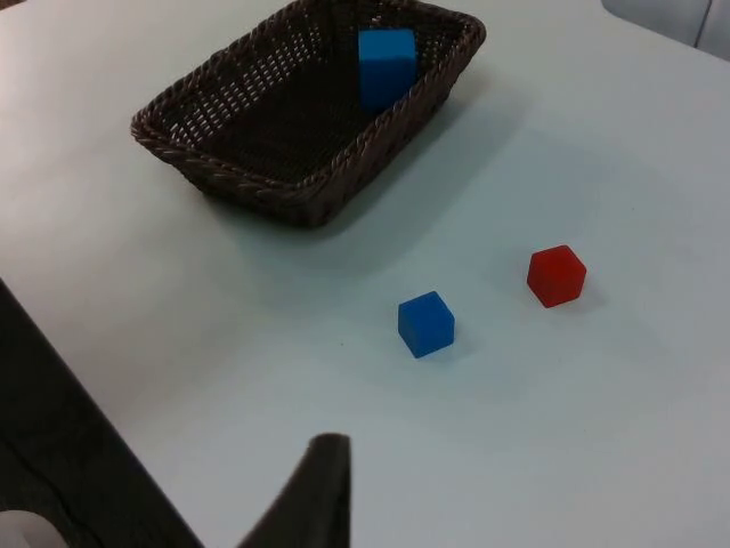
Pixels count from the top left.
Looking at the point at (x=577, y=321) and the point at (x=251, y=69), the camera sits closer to the point at (x=577, y=321).
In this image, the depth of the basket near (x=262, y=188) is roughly 492 mm.
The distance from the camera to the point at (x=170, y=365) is 475 mm.
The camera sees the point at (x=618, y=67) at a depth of 704 mm.
